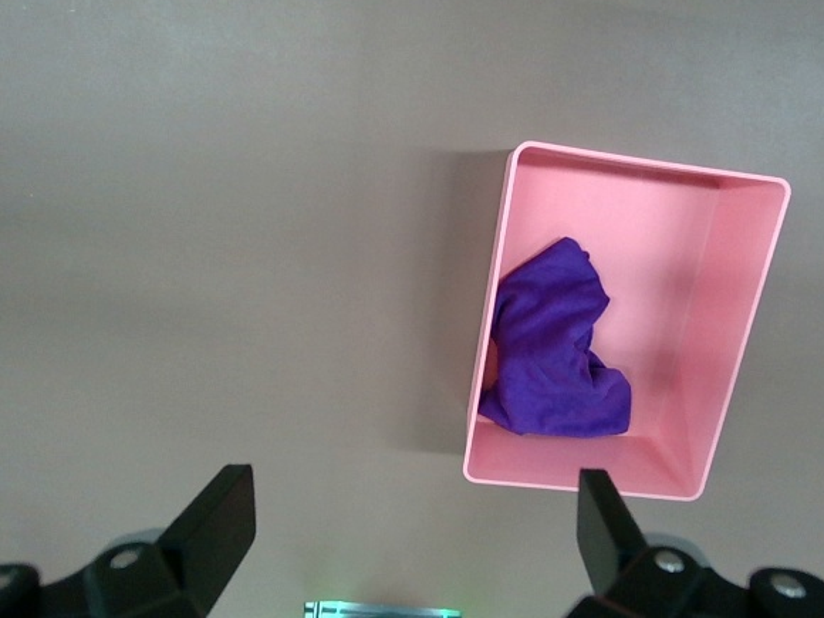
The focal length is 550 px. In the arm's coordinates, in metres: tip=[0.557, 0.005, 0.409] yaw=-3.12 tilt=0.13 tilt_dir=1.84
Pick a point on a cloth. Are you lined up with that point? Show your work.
Cloth: pixel (554, 389)
Going straight down, the gripper lands at: (430, 241)
Error right in the image ≈ 0.124 m
Error up in the image ≈ -0.150 m
Image right, in the arm's axes = (cos(yaw), sin(yaw)) = (cos(-3.12), sin(-3.12)) = (-1.000, -0.022)
Image up, in the arm's axes = (-sin(yaw), cos(yaw)) = (0.022, -1.000)
Move = error right × image right + error up × image up = 0.124 × (-1.000, -0.022) + (-0.150) × (0.022, -1.000) = (-0.127, 0.147) m
Target = tip + move = (0.557, 0.005) + (-0.127, 0.147) = (0.430, 0.152) m
Distance to move = √((-0.127)² + 0.147²) = 0.194 m
Lined up (within 0.02 m)? 0.194 ≥ 0.02, so no
